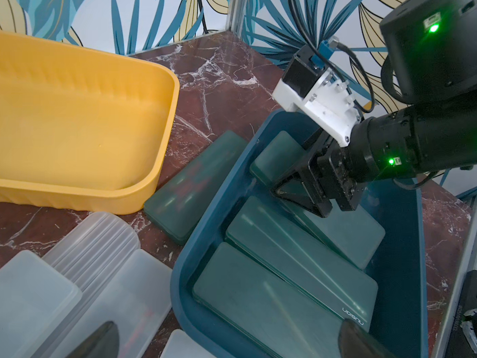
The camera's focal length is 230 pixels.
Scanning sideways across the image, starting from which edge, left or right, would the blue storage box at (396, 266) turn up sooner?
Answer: right
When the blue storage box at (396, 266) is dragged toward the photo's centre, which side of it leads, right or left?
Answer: left
